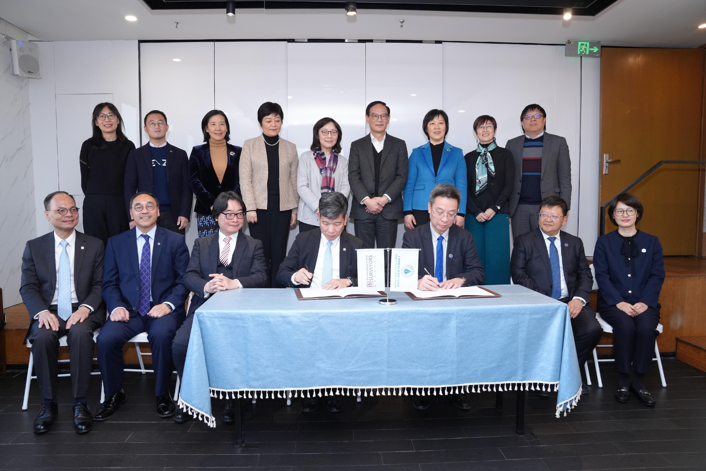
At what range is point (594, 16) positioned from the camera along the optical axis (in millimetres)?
4406

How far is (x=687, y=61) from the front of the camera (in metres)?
5.38

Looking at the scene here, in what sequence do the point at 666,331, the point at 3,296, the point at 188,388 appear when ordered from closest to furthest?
the point at 188,388 < the point at 666,331 < the point at 3,296

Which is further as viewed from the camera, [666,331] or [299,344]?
[666,331]

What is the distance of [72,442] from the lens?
2516 millimetres

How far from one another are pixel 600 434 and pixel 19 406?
11.5 ft

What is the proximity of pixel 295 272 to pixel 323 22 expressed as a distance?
2.84m

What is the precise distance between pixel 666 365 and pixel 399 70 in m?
3.78

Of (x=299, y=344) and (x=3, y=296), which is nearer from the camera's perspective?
(x=299, y=344)

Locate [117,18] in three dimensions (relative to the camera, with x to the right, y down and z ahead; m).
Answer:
(-2.25, -2.07, 4.47)

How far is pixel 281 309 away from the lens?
2.20m

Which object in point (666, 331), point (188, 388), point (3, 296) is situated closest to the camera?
point (188, 388)

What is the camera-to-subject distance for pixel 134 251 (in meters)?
3.07

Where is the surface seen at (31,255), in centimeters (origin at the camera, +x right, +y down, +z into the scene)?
(-207, 13, 301)

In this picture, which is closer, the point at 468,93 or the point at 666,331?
the point at 666,331

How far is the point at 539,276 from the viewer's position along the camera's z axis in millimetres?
3271

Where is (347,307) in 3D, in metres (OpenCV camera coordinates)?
(-0.03, 0.34, 2.24)

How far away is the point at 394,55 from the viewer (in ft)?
16.9

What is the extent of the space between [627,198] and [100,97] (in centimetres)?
519

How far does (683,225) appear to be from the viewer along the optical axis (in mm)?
5523

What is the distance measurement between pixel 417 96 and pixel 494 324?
359 centimetres

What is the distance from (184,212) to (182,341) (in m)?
1.80

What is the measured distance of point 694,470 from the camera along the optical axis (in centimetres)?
225
